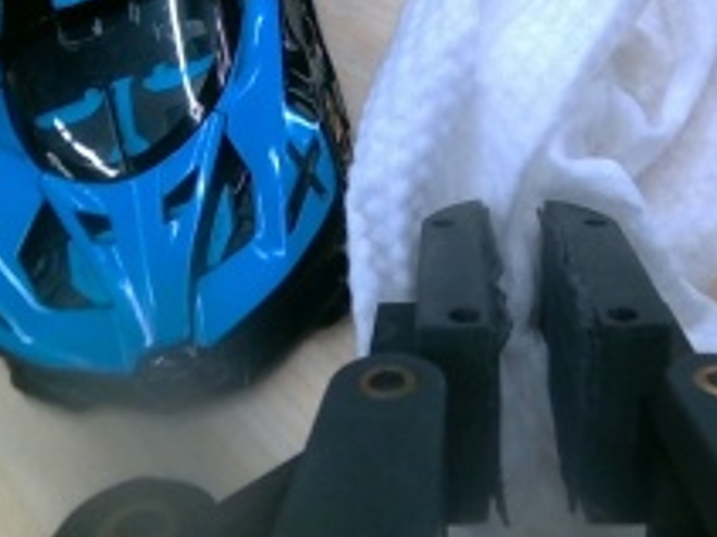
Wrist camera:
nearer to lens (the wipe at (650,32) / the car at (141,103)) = The wipe
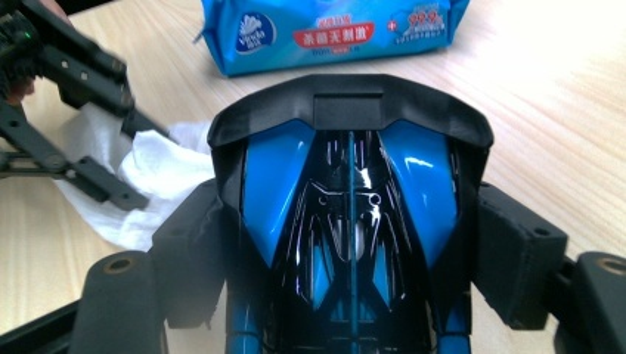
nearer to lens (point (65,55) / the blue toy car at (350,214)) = The blue toy car at (350,214)
